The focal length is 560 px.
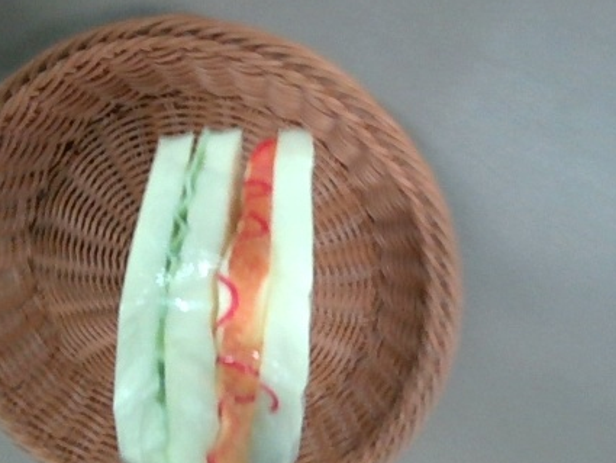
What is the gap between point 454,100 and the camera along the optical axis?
0.320 m

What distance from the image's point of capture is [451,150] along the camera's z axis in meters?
0.327

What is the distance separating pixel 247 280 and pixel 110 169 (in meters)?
0.236

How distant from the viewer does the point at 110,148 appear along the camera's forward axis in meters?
0.322

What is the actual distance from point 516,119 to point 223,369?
264 millimetres

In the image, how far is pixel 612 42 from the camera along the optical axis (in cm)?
30.8

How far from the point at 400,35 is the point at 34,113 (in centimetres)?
20.3

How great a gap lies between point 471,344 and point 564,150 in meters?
0.130

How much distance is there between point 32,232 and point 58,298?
0.146 feet

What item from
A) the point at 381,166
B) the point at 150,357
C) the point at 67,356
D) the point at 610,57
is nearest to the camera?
the point at 150,357

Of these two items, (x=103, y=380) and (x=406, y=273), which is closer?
(x=406, y=273)

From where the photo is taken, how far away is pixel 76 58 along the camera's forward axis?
0.267 m

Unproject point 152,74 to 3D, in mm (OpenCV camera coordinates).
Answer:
(-81, -82, 290)

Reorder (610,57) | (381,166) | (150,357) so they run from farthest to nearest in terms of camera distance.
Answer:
1. (610,57)
2. (381,166)
3. (150,357)

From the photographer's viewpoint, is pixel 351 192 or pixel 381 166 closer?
pixel 381 166

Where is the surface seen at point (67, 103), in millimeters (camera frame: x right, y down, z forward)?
(-130, -69, 296)

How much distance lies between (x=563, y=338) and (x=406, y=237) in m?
0.137

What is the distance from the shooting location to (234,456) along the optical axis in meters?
0.109

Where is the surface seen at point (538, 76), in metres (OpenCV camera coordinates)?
(0.127, -0.086, 0.314)

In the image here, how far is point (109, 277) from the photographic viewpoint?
0.344 m

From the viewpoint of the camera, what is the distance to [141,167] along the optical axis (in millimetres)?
324

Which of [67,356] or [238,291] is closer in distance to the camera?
[238,291]

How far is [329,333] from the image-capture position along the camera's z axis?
0.342 meters
